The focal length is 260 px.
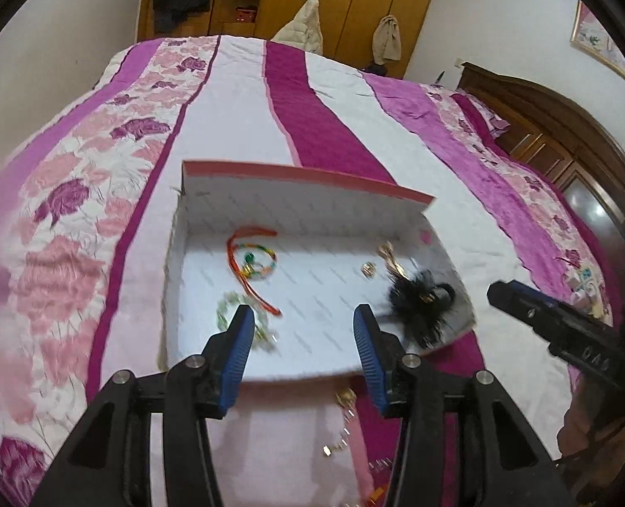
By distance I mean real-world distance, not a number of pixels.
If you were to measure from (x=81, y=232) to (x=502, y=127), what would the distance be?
1750 mm

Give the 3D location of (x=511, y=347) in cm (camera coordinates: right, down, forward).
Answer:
(27.2, 12.8, 25.4)

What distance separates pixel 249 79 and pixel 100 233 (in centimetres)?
74.4

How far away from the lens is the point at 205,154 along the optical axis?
0.336m

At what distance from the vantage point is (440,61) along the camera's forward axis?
1593mm

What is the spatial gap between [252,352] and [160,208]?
18.7 centimetres

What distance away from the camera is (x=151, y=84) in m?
0.526

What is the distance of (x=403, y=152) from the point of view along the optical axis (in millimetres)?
553

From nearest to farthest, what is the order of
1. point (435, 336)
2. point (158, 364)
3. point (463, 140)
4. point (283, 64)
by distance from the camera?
point (158, 364) < point (435, 336) < point (283, 64) < point (463, 140)

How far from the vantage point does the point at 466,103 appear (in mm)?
1162

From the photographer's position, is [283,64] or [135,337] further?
[283,64]

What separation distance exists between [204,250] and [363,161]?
0.341m

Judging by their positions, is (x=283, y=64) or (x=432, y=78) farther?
(x=432, y=78)

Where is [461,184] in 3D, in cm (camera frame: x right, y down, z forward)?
(37.1, -16.9, 54.5)

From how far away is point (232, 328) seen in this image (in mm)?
96

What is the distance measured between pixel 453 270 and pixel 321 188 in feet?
0.560

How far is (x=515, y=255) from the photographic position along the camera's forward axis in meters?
0.404

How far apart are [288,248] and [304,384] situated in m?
0.138

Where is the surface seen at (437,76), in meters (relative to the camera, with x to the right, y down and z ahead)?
(1.136, -1.569, 1.683)

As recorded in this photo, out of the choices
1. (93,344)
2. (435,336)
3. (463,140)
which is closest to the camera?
(93,344)

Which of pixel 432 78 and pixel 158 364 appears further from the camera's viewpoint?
pixel 432 78

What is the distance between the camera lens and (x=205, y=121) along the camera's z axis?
16.33 inches

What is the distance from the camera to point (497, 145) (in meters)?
1.063
